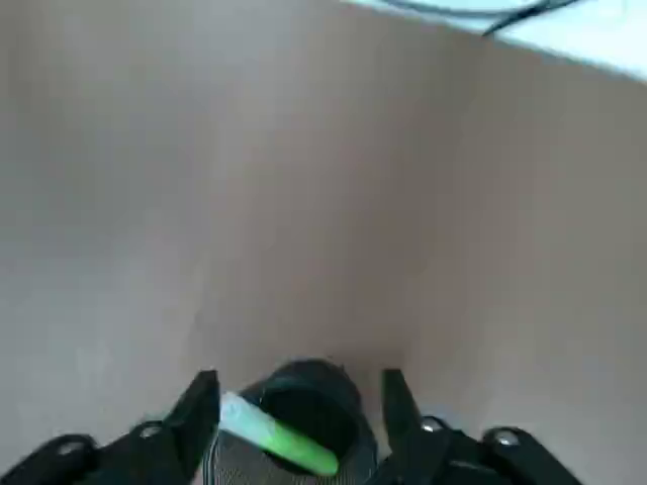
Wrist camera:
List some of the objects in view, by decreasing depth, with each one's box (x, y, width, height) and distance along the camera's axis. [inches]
black mesh pen holder: [205, 360, 172, 125]; 8.6 in
green and white marker: [219, 392, 120, 84]; 7.3 in

